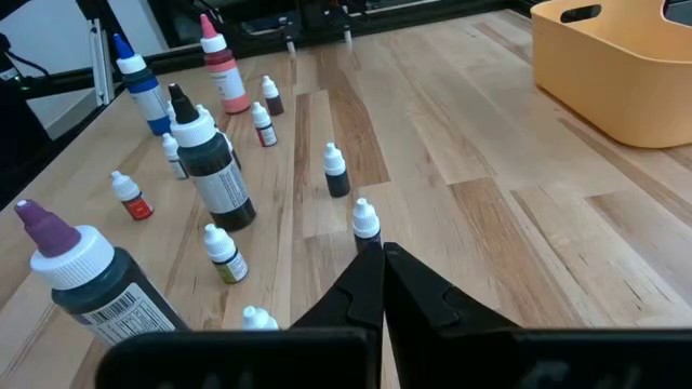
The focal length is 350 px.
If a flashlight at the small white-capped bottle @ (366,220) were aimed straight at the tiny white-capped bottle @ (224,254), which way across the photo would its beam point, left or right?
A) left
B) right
A
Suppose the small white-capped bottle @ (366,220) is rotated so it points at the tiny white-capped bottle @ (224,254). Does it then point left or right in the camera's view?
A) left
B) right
A
